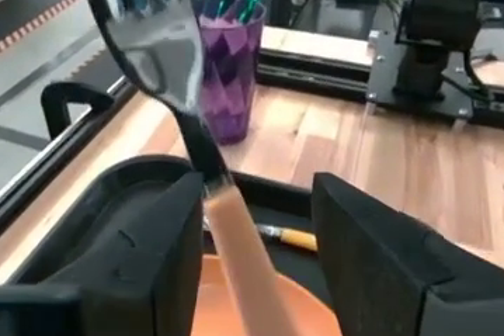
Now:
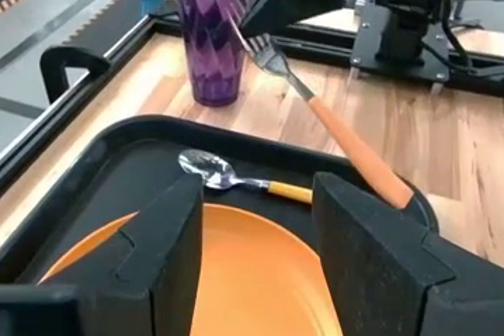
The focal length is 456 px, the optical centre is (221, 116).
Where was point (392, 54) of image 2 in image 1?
[410, 88]
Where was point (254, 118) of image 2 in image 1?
[264, 158]
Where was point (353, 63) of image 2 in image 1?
[368, 98]
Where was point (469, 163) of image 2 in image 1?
[500, 208]
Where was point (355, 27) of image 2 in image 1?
[370, 60]
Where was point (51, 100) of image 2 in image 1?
[52, 136]
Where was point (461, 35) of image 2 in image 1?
[480, 68]
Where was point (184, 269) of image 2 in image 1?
on the gripper
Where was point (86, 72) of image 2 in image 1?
[88, 108]
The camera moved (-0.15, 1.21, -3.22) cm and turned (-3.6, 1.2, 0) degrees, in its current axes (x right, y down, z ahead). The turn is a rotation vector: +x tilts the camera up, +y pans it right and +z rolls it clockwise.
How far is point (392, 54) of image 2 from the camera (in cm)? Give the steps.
Match in image 1: (410, 88)
Lens distortion: small
Corrected for the turn = (410, 88) rotated by (3.6, -1.2, 0) degrees = (400, 59)
Disparity in x = 400 - 392 = 8 px, too small to triangulate
Depth by eye ≈ 61.5 cm
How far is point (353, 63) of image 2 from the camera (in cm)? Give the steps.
Match in image 1: (368, 98)
Lens distortion: small
Corrected for the turn = (368, 98) rotated by (3.6, -1.2, 0) degrees = (358, 69)
Disparity in y = 69 - 63 = 6 px, too small to triangulate
Depth by eye ≈ 61.9 cm
